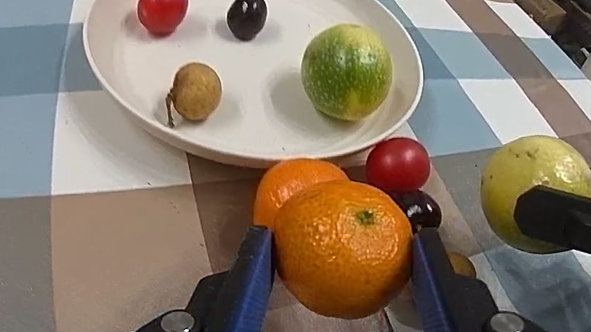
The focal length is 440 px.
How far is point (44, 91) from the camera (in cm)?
19.9
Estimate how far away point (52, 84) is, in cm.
20.4
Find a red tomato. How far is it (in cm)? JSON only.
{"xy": [163, 8], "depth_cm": 23.4}
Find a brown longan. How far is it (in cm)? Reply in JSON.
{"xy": [196, 92], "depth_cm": 20.0}
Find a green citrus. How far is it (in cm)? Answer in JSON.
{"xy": [347, 73], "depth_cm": 21.4}
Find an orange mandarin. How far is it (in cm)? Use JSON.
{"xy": [347, 249], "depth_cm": 11.0}
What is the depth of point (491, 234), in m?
0.225
